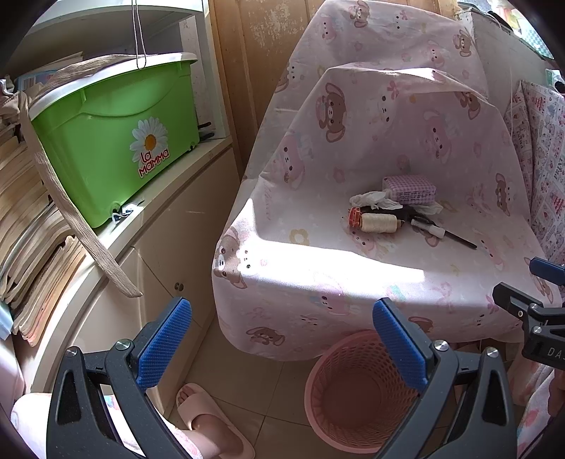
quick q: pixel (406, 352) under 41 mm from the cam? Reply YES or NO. NO
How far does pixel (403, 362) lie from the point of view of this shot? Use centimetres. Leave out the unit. 6.7
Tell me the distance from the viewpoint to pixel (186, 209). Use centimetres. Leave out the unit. 46.0
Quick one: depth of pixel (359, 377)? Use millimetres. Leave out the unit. 455
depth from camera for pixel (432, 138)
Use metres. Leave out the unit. 0.254
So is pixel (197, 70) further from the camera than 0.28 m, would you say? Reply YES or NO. YES
